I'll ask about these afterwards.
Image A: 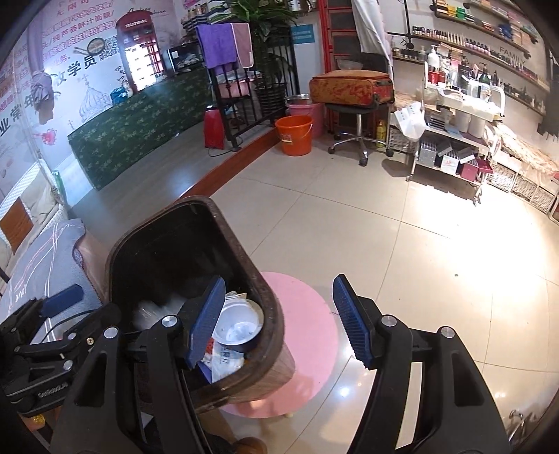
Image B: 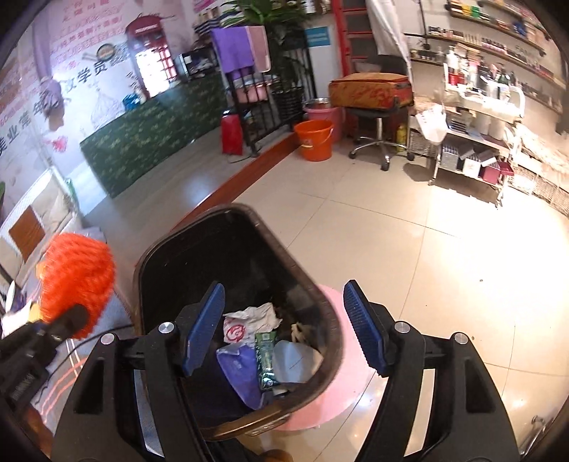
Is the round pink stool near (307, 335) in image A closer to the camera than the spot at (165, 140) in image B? Yes.
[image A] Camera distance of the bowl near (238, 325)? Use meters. 0.31 m.
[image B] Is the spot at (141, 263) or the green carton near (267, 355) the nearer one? The spot at (141, 263).
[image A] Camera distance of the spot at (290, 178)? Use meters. 1.36 m.
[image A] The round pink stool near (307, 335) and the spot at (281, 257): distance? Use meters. 0.53 m.
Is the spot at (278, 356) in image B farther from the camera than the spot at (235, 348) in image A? Yes.
